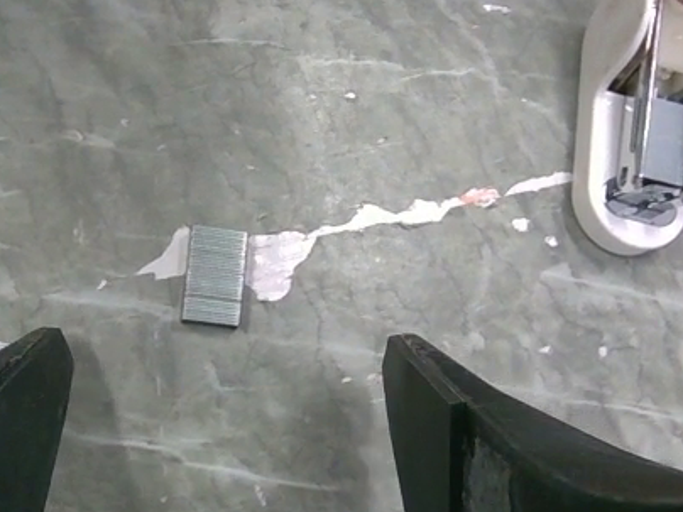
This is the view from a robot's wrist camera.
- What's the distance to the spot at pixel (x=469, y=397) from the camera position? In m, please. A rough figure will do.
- 0.11 m
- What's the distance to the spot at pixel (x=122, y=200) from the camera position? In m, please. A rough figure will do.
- 0.16 m
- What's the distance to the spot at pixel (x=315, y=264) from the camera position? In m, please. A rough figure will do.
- 0.17 m
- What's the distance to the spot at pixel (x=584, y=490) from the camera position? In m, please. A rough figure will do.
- 0.07 m
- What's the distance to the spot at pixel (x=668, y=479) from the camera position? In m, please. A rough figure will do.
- 0.08 m
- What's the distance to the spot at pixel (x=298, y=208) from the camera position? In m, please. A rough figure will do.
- 0.17 m
